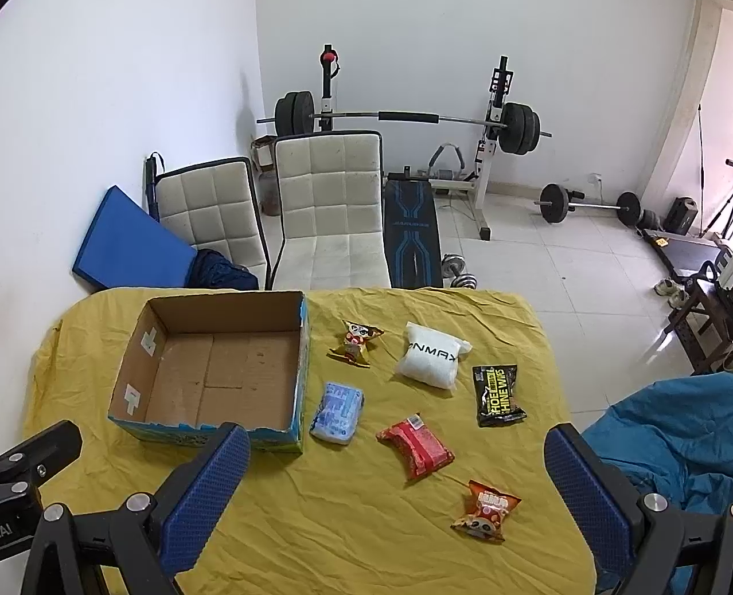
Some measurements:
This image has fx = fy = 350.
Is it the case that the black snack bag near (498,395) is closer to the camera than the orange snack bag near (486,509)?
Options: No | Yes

No

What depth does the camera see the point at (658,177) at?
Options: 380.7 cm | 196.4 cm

196.4 cm

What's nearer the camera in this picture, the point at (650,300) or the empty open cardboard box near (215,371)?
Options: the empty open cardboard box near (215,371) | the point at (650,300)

the empty open cardboard box near (215,371)

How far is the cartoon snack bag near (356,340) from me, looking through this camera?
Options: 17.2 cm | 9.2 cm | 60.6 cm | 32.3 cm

60.6 cm

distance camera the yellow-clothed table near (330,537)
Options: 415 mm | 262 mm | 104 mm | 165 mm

415 mm

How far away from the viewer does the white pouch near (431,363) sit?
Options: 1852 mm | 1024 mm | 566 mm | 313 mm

566 mm

